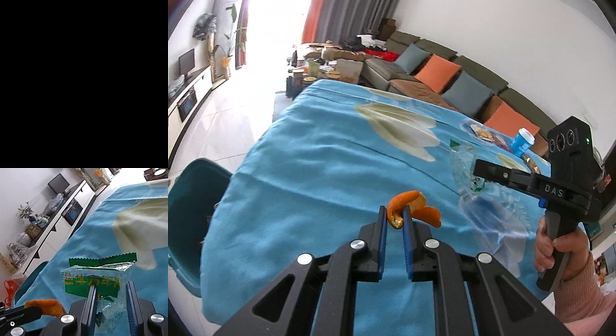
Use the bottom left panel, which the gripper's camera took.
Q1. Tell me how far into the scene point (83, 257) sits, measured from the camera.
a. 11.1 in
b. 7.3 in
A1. a. 11.1 in

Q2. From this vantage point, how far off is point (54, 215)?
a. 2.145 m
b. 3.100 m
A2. a. 2.145 m

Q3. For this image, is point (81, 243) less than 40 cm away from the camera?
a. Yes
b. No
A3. a. Yes

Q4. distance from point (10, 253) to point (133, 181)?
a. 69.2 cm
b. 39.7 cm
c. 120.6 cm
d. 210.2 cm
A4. d. 210.2 cm

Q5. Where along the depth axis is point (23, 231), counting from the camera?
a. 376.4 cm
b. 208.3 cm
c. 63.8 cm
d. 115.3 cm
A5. b. 208.3 cm

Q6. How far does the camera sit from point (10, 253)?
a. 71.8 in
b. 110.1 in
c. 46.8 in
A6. a. 71.8 in

